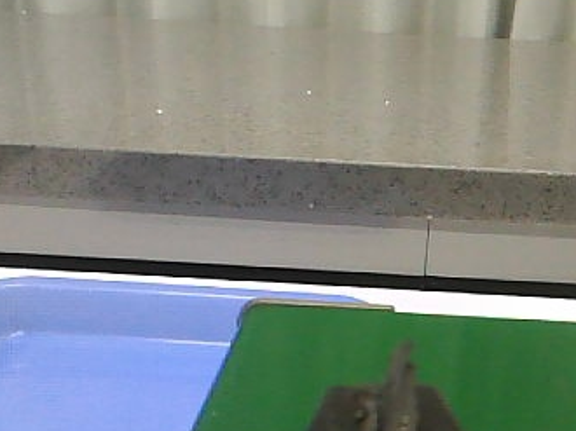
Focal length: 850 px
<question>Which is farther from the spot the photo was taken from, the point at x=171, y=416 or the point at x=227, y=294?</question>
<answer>The point at x=227, y=294</answer>
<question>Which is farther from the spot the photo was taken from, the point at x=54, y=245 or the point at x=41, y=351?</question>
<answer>The point at x=54, y=245</answer>
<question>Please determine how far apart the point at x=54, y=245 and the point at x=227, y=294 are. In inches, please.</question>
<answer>Approximately 7.0in</answer>
